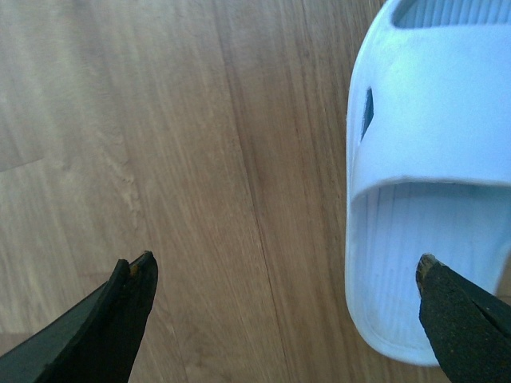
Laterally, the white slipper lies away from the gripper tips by 11.5cm to the right.
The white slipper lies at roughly 19.3cm from the camera.
